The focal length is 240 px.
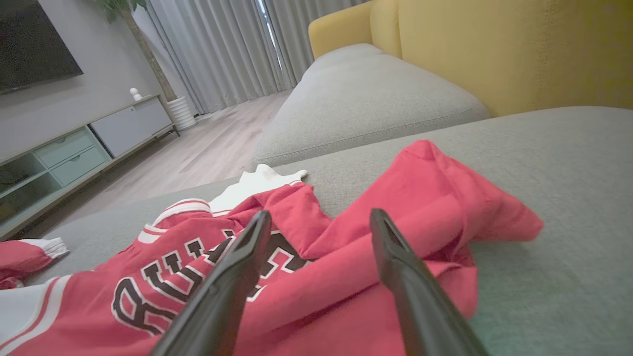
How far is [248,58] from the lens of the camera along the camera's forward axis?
10.838 feet

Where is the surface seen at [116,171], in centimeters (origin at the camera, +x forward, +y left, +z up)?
(233.3, 195.2, 25.9)

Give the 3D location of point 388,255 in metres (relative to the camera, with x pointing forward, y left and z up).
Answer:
(0.082, -0.024, -0.019)

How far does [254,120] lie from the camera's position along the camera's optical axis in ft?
7.895

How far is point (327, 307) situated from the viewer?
0.468 ft

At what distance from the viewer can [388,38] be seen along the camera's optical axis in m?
1.447

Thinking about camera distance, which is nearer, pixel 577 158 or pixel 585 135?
pixel 577 158

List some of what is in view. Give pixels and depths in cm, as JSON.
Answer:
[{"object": "curtains", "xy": [222, 54], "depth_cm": 328.6}]

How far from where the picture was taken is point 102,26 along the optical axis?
2.422 m

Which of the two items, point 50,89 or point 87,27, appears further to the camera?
point 87,27

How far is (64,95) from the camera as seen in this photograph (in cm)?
201.2

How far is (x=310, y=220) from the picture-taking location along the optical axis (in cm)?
19.8

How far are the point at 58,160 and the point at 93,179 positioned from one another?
0.578m

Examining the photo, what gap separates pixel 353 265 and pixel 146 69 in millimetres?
3839

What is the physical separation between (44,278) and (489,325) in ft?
1.571

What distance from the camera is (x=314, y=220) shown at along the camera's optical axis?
0.654 ft

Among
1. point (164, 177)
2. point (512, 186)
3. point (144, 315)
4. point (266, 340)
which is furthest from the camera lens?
point (164, 177)

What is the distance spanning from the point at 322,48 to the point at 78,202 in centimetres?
255.5
